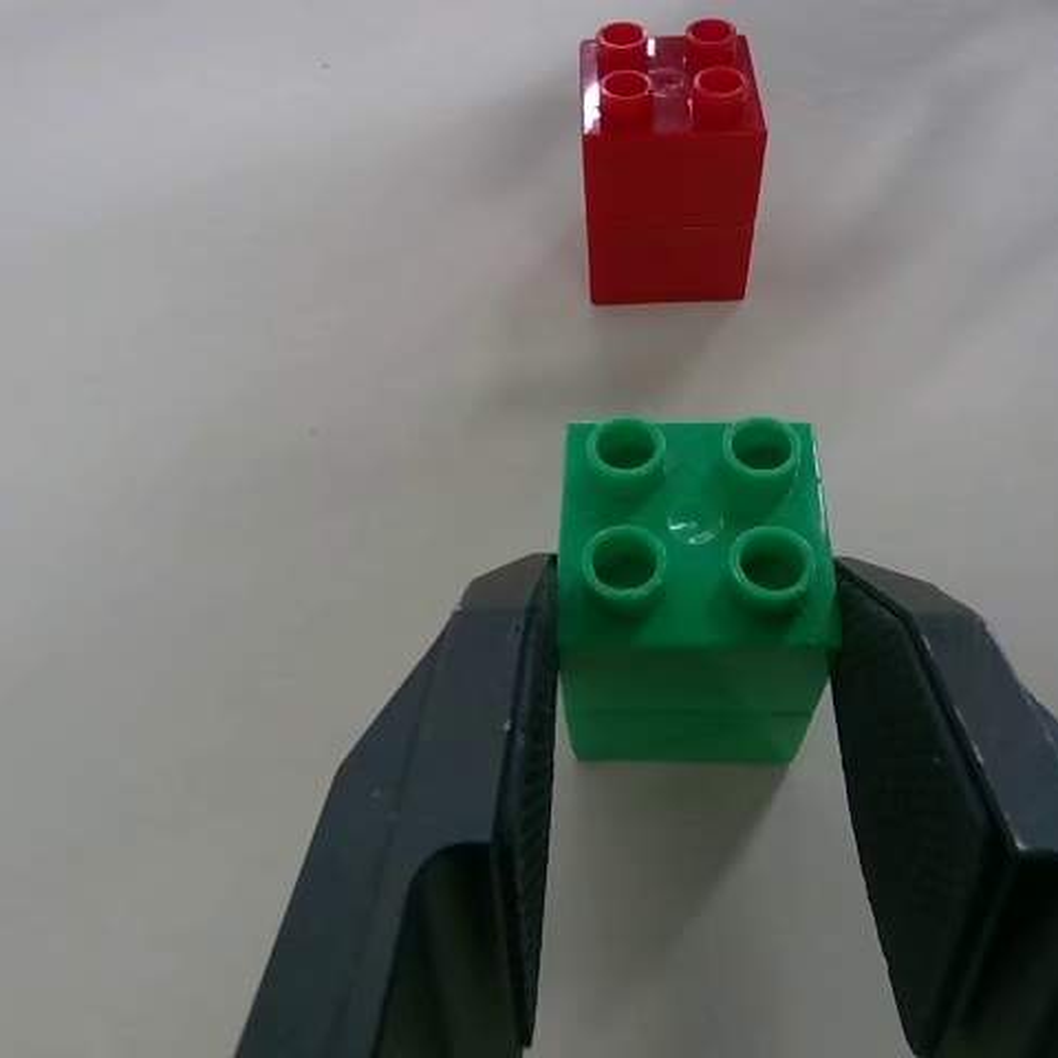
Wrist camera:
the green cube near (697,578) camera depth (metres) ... 0.09
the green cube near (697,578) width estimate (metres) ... 0.03
